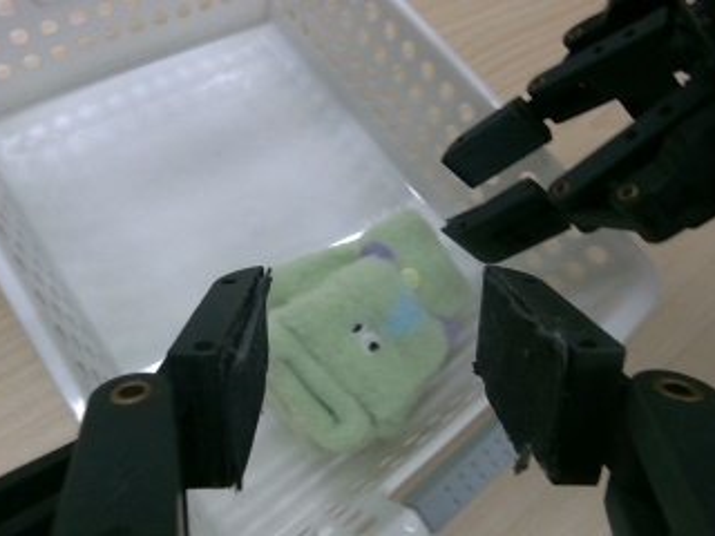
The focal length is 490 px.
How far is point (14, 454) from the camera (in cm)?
20.5
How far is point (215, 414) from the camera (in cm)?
7.3
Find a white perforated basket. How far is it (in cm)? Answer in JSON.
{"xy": [170, 139], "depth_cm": 27.9}
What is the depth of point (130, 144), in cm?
27.3
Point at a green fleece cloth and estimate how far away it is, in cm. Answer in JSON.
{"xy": [372, 295], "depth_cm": 20.8}
